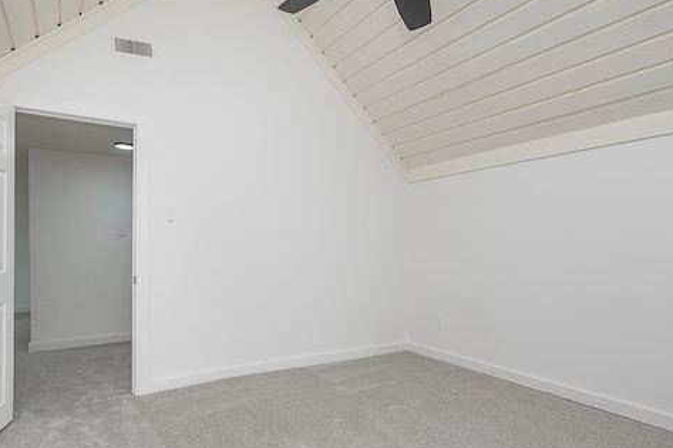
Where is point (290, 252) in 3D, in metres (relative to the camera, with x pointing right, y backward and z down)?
(-0.42, -3.54, 0.25)

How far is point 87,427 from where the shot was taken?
2.24 m

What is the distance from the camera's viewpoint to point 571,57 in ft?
8.66

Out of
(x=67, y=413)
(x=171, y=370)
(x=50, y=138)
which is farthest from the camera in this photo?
(x=50, y=138)

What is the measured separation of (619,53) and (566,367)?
2.10 metres

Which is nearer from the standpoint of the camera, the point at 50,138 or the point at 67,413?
the point at 67,413

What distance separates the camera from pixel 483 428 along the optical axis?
2.53 metres

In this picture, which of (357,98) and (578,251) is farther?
(357,98)

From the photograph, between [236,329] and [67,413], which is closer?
[67,413]

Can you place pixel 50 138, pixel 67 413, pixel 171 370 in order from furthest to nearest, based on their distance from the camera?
pixel 50 138 > pixel 171 370 > pixel 67 413

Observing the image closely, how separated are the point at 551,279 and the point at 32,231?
4837 millimetres

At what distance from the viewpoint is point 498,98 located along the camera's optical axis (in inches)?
123

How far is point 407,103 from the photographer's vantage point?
3.59 metres

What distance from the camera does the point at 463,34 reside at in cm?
283

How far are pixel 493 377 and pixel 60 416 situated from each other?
3.23m

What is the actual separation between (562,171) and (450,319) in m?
1.59

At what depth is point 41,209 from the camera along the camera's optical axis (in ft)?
13.0

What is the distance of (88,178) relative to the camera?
13.9 ft

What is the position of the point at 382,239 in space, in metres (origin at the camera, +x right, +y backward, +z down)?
(0.44, -4.15, 0.16)

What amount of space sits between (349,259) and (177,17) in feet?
8.26

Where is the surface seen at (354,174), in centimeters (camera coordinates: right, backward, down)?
(16, -397, -48)

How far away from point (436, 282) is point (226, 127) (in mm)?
2439

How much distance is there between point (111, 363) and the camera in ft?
11.5
